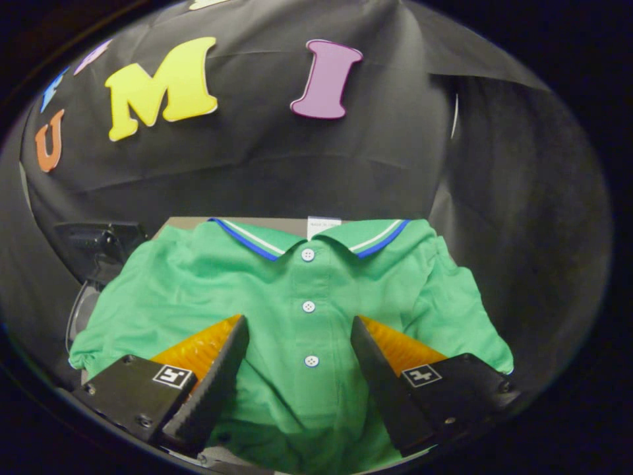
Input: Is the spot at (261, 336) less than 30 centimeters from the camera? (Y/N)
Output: Y.
